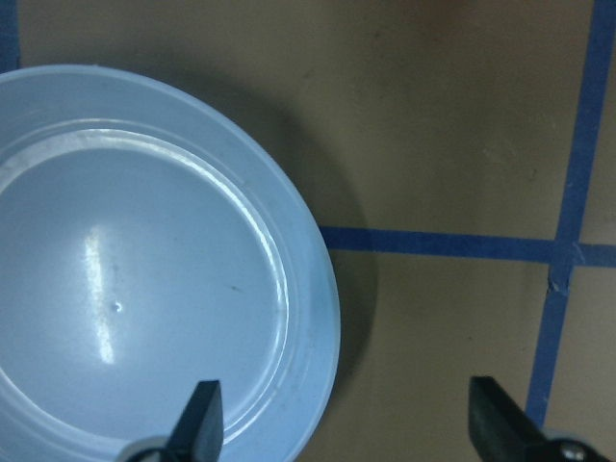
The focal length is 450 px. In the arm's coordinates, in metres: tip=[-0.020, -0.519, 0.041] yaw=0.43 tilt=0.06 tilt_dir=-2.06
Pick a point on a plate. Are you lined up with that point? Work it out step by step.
Plate: pixel (166, 267)
Spot straight below the gripper: (341, 366)
Error right in the picture ≈ -0.076 m
Error up in the picture ≈ 0.039 m
Picture right, in the arm's axes = (cos(yaw), sin(yaw)) = (cos(0.43), sin(0.43)) = (0.909, 0.417)
Picture up, in the arm's axes = (-sin(yaw), cos(yaw)) = (-0.417, 0.909)
Move = error right × picture right + error up × picture up = -0.076 × (0.909, 0.417) + 0.039 × (-0.417, 0.909) = (-0.085, 0.004) m
Target = tip + move = (-0.020, -0.519) + (-0.085, 0.004) = (-0.105, -0.515) m
Length of the move = √((-0.085)² + 0.004²) = 0.085 m
Lined up (within 0.02 m)? 0.085 ≥ 0.02, so no
